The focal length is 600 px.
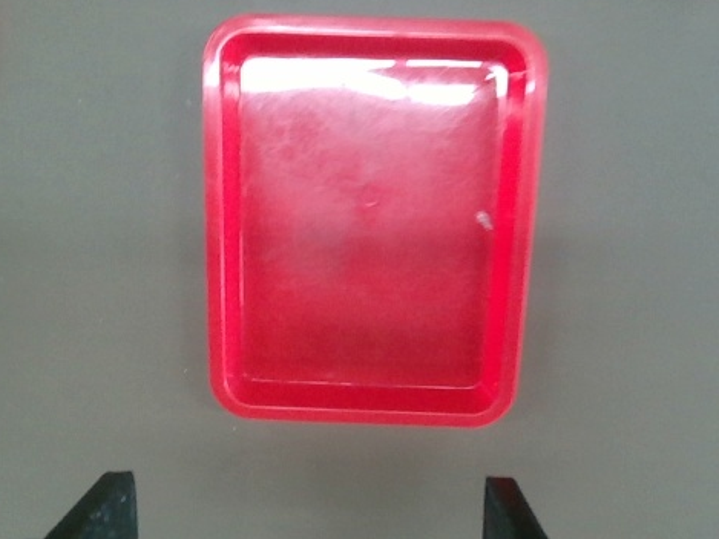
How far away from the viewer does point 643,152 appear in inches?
19.41

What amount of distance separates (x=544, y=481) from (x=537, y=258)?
21.6 cm

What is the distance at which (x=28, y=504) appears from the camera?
0.575m

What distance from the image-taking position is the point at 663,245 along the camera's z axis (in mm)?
509

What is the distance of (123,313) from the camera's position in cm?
53.1

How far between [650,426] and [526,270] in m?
0.202

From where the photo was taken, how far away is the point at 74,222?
515 millimetres

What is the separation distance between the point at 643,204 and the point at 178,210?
0.396m

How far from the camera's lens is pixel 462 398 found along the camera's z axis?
529 mm

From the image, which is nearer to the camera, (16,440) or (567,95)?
(567,95)

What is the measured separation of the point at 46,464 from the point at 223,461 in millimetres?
172

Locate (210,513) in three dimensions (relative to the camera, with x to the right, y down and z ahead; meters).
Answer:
(-0.145, 0.238, 0.572)

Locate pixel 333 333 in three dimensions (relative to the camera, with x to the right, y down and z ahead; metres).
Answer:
(-0.023, 0.057, 0.530)

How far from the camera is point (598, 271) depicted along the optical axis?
1.690ft

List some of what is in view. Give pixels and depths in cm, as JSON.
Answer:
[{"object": "tray", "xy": [376, 225], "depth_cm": 50.9}]

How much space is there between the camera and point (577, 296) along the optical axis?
1.705ft

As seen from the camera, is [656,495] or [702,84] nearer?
[702,84]
